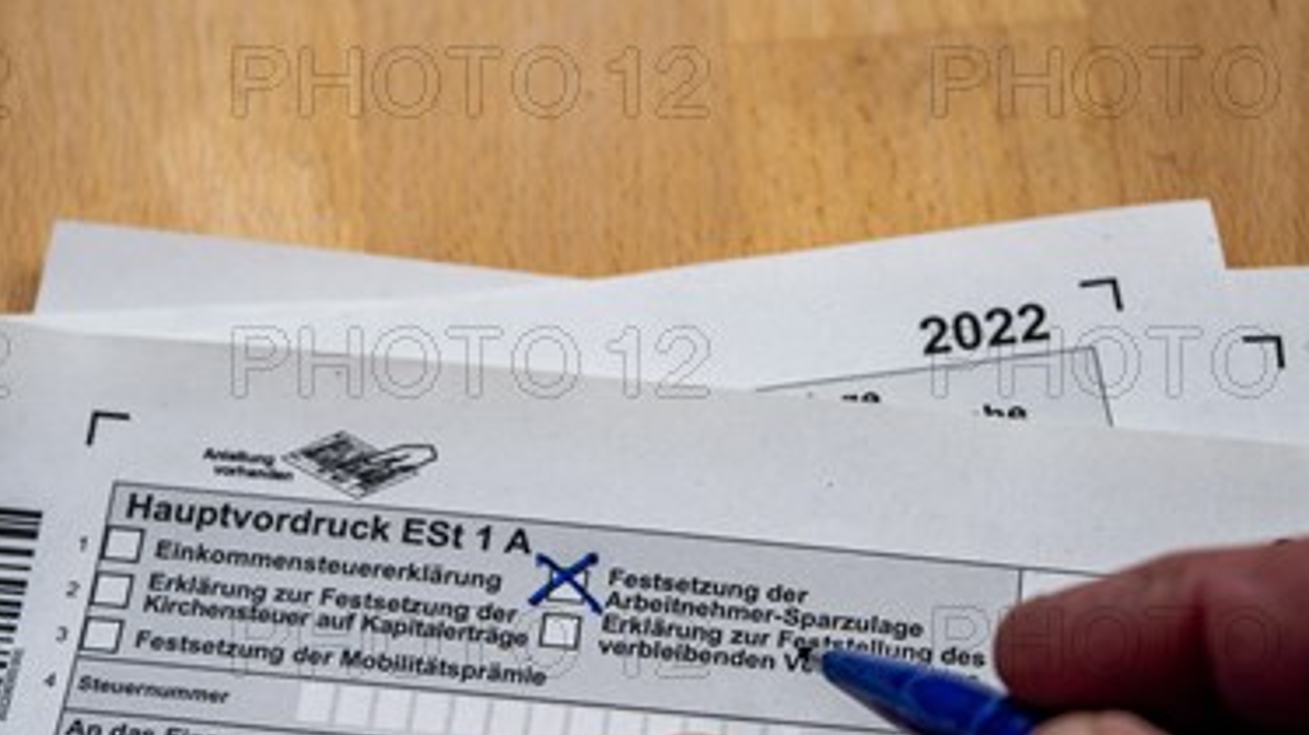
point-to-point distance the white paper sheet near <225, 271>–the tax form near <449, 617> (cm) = 6
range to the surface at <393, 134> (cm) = 36
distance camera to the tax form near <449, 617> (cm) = 33
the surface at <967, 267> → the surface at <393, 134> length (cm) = 8
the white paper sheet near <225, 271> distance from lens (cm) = 36
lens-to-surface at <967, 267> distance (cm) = 35
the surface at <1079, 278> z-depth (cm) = 35
